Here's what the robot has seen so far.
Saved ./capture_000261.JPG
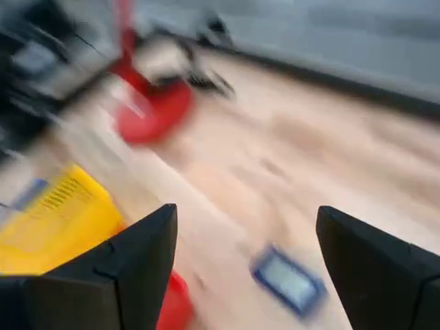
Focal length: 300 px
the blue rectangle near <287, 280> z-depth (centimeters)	27.2
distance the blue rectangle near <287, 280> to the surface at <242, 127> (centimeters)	22.9
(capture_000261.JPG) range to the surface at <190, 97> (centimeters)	50.5
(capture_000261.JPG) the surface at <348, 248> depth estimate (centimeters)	8.5
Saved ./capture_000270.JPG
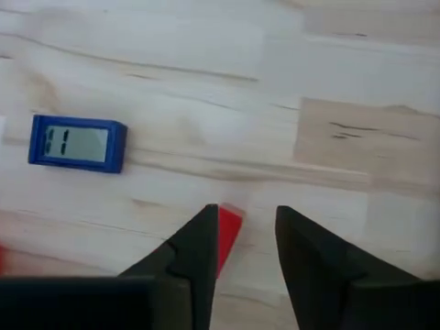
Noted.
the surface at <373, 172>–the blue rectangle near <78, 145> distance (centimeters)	19.9
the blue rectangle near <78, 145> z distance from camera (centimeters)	20.5
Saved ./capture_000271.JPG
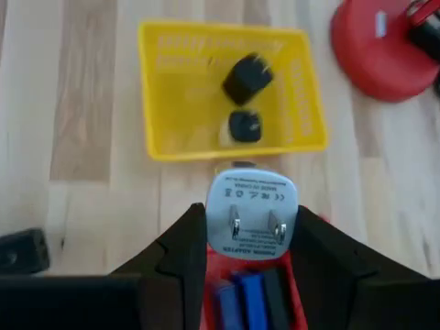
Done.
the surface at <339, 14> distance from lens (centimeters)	35.2
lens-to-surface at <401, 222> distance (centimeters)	33.5
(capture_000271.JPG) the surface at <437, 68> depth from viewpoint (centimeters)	36.5
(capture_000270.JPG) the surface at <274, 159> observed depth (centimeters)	20.1
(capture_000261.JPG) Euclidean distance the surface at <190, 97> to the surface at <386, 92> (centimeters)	29.2
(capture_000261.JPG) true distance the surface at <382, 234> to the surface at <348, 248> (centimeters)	1.0
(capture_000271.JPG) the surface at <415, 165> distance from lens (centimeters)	35.8
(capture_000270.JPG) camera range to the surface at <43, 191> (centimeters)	21.9
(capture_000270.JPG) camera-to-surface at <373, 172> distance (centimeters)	19.3
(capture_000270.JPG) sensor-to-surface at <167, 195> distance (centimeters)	20.8
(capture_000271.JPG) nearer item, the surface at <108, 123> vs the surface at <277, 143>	surface at <108, 123>
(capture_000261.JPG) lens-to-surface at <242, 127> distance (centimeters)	43.3
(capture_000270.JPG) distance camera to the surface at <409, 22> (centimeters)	19.7
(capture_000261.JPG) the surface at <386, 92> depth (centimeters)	36.4
